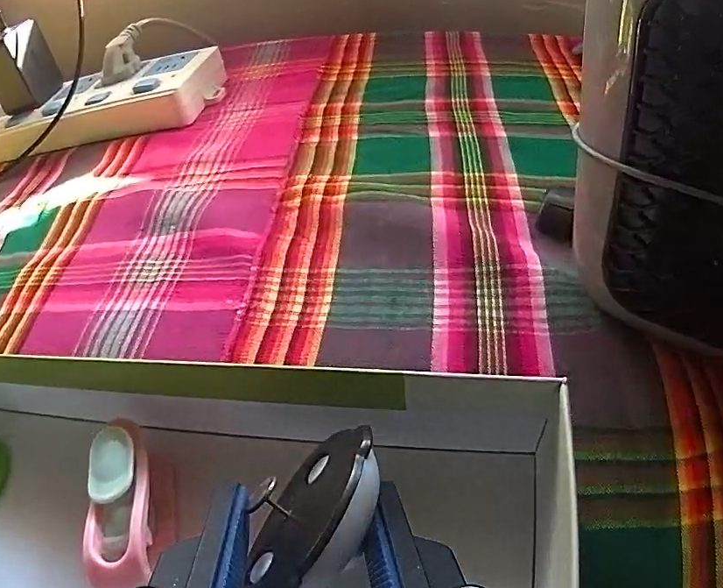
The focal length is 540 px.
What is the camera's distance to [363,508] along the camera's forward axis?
0.096m

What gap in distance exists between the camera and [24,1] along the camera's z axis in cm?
43.4

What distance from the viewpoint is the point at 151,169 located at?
27.8cm

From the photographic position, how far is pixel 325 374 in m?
0.126

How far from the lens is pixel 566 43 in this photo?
13.63 inches

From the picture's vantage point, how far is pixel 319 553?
90mm

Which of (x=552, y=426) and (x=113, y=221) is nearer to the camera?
(x=552, y=426)

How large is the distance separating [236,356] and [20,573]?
0.104 metres

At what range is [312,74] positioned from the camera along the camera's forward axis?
1.117ft

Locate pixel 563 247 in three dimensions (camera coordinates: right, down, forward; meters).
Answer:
(0.078, -0.019, 0.197)

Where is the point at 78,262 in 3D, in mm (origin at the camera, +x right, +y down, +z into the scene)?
(-131, -18, 228)

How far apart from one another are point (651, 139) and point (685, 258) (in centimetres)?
3.5

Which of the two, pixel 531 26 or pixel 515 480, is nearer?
pixel 515 480

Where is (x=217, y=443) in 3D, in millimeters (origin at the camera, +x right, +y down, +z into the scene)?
(-43, 44, 152)

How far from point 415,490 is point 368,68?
283 mm

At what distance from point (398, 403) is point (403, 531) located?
0.127ft

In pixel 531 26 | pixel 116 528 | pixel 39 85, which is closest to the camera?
pixel 116 528

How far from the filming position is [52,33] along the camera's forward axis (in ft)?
1.520

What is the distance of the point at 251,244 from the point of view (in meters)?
0.219

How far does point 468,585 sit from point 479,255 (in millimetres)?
137

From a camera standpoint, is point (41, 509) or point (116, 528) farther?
point (41, 509)

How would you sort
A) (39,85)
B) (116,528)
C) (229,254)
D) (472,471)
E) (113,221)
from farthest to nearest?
(39,85), (113,221), (229,254), (472,471), (116,528)

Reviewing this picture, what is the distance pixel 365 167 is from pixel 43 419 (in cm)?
17.7
